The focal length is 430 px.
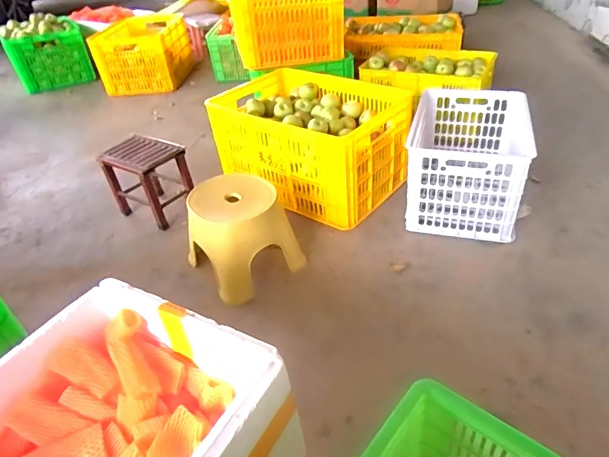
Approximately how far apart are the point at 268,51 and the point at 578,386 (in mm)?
1502

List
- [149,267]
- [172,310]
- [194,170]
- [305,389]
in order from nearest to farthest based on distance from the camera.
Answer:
1. [172,310]
2. [305,389]
3. [149,267]
4. [194,170]

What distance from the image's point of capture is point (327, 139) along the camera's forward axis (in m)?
1.216

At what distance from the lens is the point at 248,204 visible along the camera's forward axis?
1.174m

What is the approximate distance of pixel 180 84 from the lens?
2.710 metres

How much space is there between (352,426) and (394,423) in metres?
0.291

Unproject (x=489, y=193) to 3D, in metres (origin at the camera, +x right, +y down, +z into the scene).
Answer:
(0.520, -0.099, 1.163)

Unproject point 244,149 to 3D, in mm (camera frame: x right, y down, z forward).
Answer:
(-203, -273, 1473)

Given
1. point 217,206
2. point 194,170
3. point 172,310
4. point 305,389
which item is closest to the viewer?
point 172,310

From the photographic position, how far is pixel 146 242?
55.14 inches

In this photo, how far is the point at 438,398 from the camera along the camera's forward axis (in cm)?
59.6

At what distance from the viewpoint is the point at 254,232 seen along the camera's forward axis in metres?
1.117

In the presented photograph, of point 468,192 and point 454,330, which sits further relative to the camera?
point 468,192

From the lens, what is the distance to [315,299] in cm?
113.6

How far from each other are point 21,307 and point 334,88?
122.8cm

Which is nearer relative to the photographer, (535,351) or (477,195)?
(535,351)

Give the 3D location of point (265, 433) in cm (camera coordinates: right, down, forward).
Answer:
(-5.5, 29.5, 62.9)

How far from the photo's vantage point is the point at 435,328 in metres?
1.002

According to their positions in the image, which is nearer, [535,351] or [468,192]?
[535,351]

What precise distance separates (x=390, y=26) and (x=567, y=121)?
1.016 m

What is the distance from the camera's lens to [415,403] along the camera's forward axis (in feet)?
1.964

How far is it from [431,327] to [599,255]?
51.7cm

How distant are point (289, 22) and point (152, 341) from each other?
1.354 m
